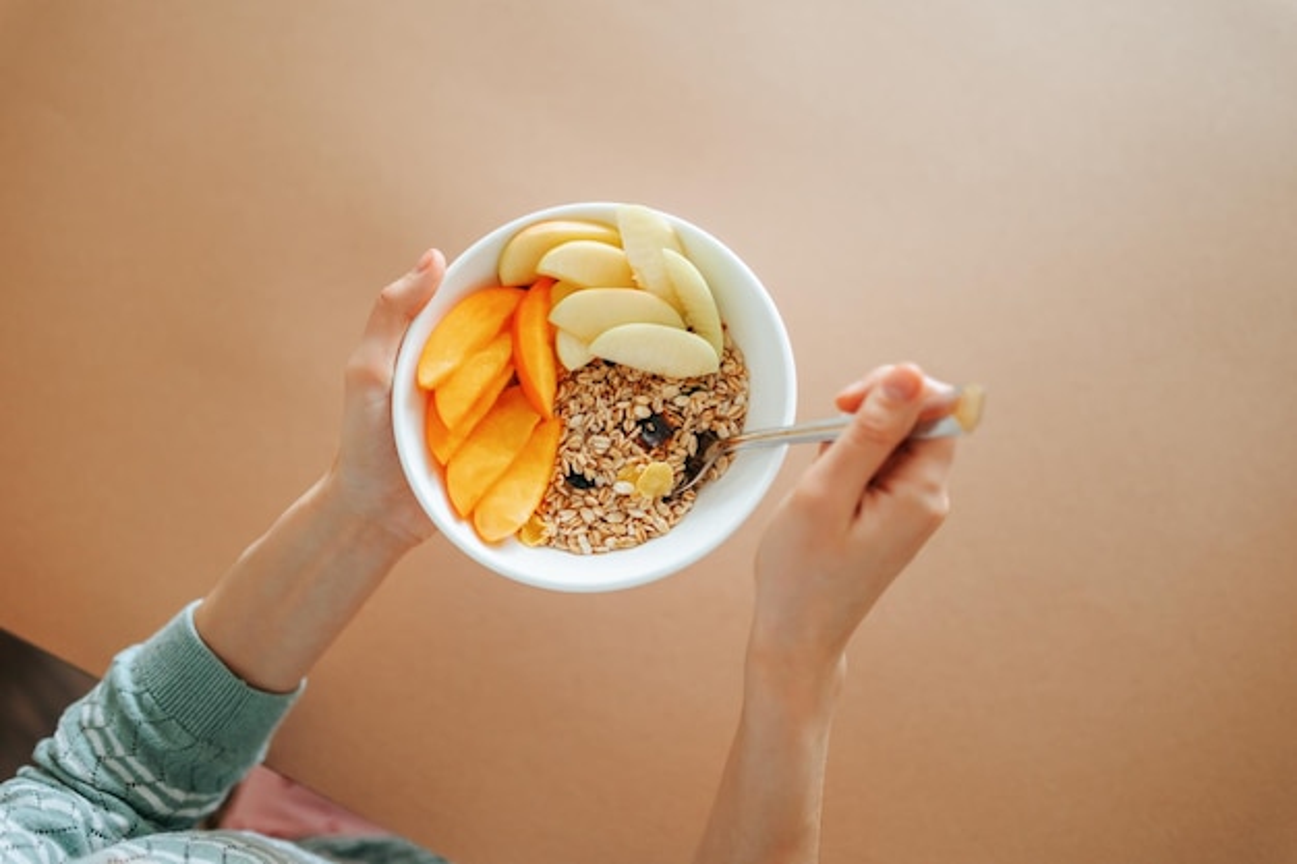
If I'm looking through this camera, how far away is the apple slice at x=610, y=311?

0.698 m

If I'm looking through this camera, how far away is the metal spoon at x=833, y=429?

0.642 m

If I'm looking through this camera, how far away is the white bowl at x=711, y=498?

0.705 m

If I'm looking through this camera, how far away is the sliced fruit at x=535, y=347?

0.706 m

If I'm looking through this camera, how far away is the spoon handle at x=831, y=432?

0.644 m

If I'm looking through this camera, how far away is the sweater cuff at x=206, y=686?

0.760 m

